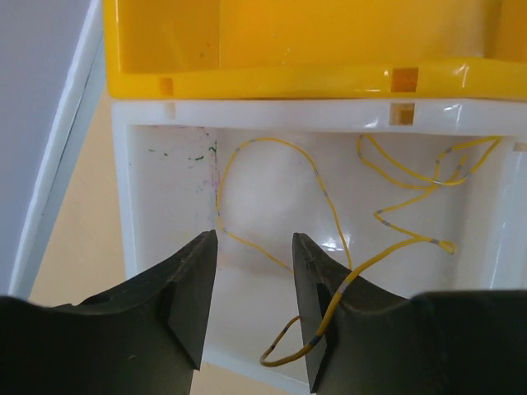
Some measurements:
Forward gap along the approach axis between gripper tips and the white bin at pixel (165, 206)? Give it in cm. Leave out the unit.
2.6
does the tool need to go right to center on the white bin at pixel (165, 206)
no
